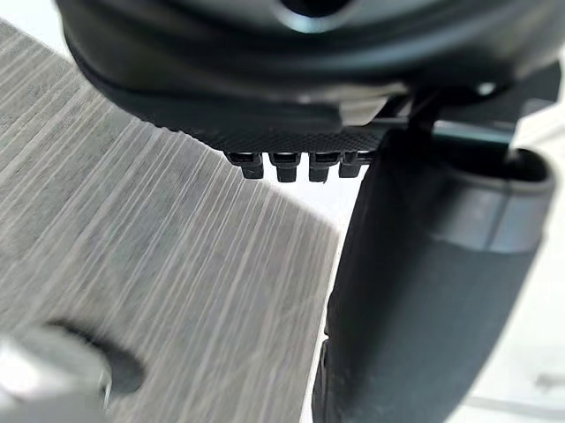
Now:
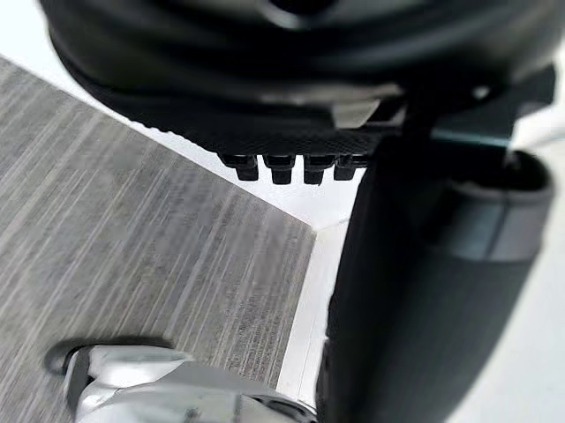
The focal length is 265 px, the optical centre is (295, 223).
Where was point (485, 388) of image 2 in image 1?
[510, 322]
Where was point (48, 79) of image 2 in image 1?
hidden
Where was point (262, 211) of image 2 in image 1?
[295, 211]
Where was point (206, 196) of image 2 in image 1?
[250, 195]
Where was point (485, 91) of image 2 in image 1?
on the gripper
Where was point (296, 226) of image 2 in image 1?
[322, 226]
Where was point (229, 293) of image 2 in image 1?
[271, 280]
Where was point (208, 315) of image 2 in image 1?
[255, 298]
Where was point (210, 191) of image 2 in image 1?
[253, 192]
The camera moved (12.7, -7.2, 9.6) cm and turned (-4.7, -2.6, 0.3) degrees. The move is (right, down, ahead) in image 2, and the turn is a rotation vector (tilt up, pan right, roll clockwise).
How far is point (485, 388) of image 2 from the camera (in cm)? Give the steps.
Same point in image 1: (510, 322)
Lens distortion: small
Corrected for the turn = (510, 322) rotated by (4.7, 2.6, -0.3) degrees = (525, 300)
Parallax in y = 300 - 388 = -88 px
Pixels from centre = 300 - 223 = 77 px
Depth = (focal length × move down - pixels from centre × move ahead) / parallax = (265 × (-7.2) - 77 × 9.6) / (-88) = (-1908 - 739.2) / (-88) = -2647.2 / (-88) = 30.1 cm
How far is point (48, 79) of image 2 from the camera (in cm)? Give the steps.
Same point in image 1: hidden, so can't triangulate
Depth by eye ≈ 54.5 cm
